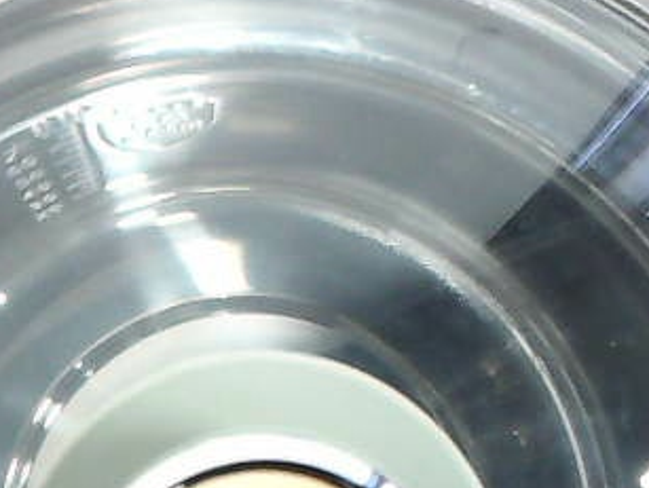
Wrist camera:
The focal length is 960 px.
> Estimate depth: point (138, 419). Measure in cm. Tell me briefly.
The distance between the lens and point (138, 419) is 11.9 centimeters.
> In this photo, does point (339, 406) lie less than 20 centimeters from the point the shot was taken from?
yes
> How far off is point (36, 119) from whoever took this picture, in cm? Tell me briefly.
In camera coordinates, point (36, 119) has a depth of 17.7 centimeters.
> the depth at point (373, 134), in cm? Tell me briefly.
Point (373, 134) is at a depth of 19.4 centimeters.
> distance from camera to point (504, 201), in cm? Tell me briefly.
Along the camera's viewing axis, point (504, 201) is 19.7 centimeters out.
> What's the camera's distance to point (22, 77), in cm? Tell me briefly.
By my estimate, point (22, 77) is 17.4 centimeters from the camera.
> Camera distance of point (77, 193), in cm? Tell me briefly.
The range from the camera to point (77, 193) is 18.7 centimeters.
